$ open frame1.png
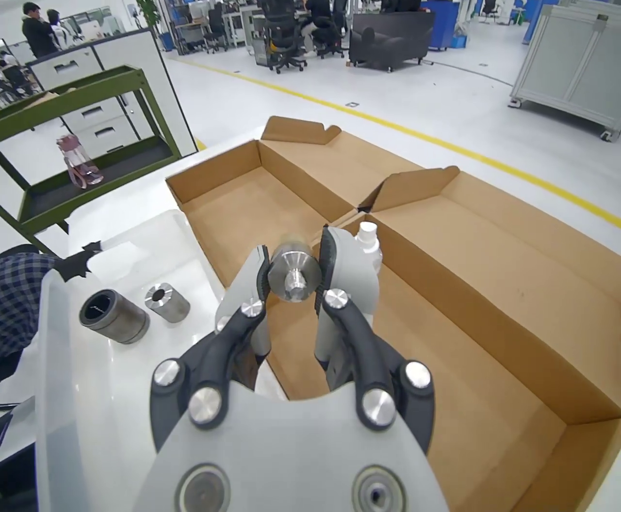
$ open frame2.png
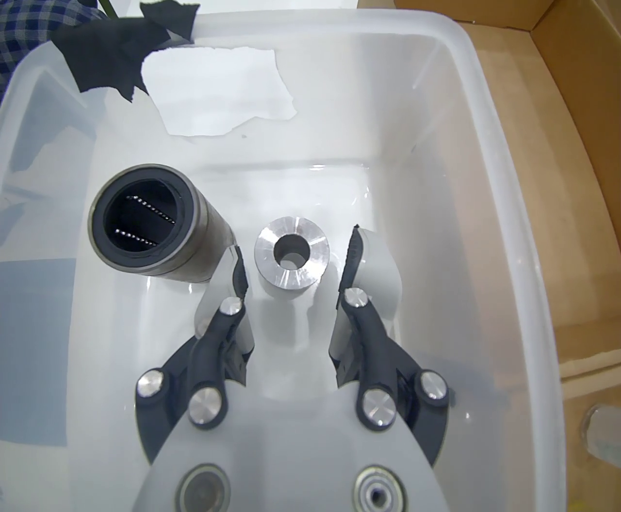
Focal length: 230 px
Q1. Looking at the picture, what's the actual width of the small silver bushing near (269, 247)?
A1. 4 centimeters

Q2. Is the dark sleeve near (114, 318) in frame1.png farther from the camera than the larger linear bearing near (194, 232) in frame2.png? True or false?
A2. true

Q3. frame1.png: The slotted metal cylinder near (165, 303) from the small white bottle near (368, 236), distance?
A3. 26 centimeters

